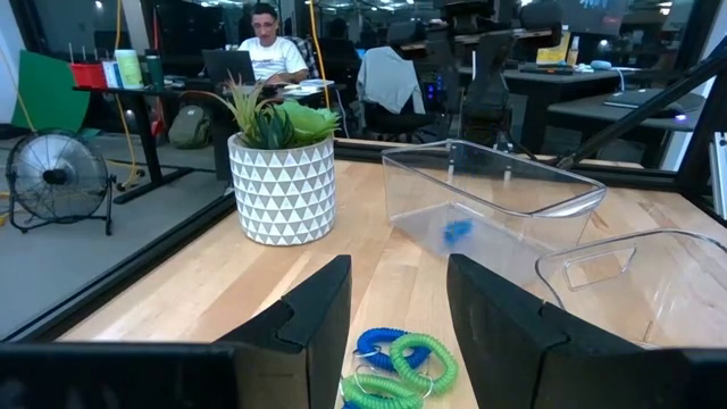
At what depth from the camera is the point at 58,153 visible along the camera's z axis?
2.193 metres

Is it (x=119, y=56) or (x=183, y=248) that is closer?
(x=183, y=248)

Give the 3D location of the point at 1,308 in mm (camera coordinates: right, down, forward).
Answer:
(-1622, 444, 1621)

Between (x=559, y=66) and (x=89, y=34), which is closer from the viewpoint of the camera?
(x=559, y=66)

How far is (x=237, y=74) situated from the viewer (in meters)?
2.288

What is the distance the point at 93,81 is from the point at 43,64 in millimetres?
1969

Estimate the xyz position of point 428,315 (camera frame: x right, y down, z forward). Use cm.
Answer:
(6.0, 10.3, 35.3)

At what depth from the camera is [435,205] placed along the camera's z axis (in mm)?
426

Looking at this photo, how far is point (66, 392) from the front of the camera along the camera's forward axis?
37 millimetres

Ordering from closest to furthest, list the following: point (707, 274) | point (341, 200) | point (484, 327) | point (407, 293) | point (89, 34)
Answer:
point (484, 327)
point (407, 293)
point (707, 274)
point (341, 200)
point (89, 34)

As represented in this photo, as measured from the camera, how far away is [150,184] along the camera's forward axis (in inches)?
114.48

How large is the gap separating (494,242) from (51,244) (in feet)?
8.661

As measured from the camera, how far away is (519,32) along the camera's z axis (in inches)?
16.08

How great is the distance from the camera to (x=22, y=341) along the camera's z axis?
0.302 m

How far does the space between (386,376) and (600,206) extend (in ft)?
1.638

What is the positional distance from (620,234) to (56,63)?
4.788 meters

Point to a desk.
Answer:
(298, 88)

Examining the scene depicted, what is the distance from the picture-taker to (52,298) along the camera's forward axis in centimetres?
169.6
